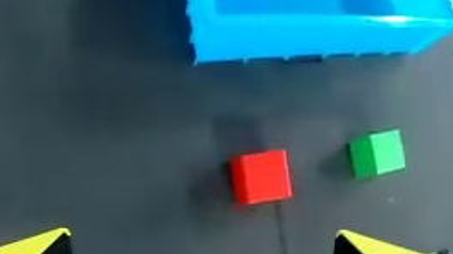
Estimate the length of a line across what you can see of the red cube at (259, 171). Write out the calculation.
True span ≈ 3.1 cm
Edges: (257, 153), (264, 202)
Span in pixels = √((264 − 257)² + (202 − 153)²) = 49 px
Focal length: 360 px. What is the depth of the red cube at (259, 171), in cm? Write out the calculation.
Distance from the camera = focal length × true span / span in pixels = 360 × 3.1 / 49 = 22.8 cm
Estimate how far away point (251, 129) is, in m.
0.256
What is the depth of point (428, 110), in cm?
28.9
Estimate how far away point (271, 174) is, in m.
0.221
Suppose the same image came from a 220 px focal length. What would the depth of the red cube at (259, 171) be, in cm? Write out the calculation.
Distance from the camera = focal length × true span / span in pixels = 220 × 3.1 / 49 = 13.9 cm
